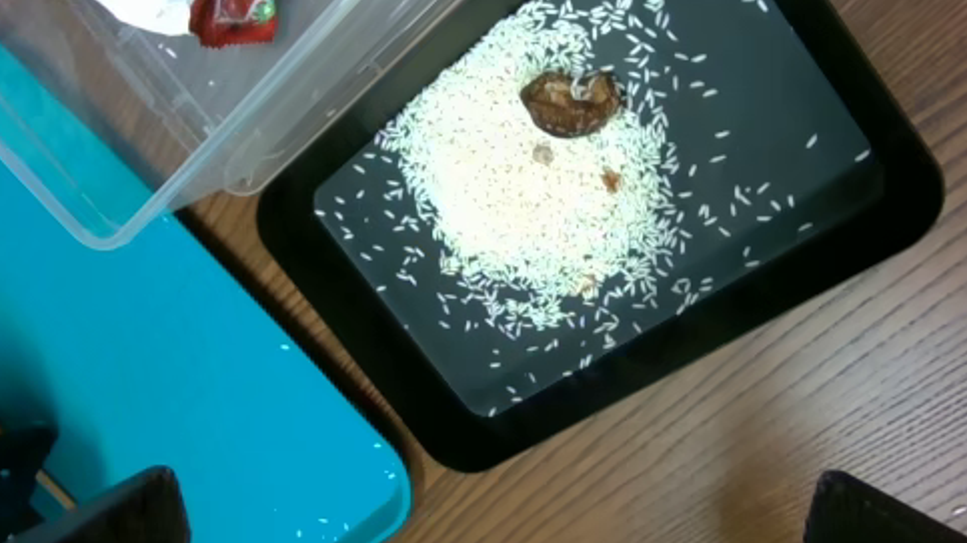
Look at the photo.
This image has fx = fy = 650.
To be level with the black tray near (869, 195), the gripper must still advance 20.4 centimeters.
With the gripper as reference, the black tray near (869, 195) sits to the right.
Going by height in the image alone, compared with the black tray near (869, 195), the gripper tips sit lower.
